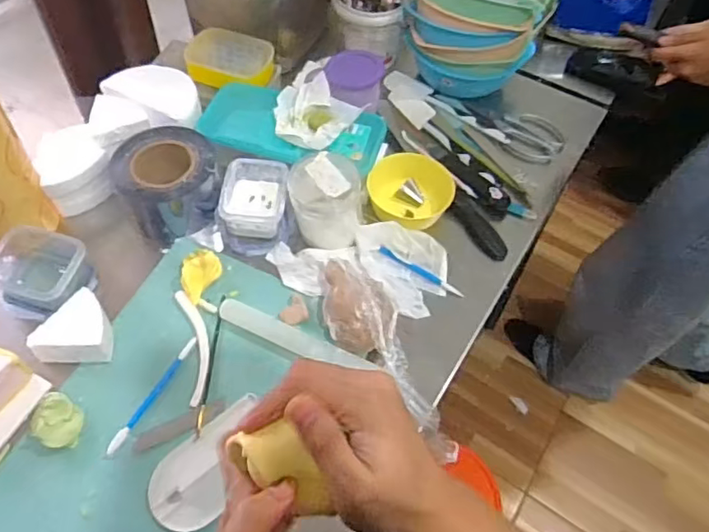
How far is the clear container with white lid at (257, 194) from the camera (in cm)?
79.2
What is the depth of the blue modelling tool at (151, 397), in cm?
65.7
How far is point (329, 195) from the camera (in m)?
0.708
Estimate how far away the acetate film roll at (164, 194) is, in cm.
80.4
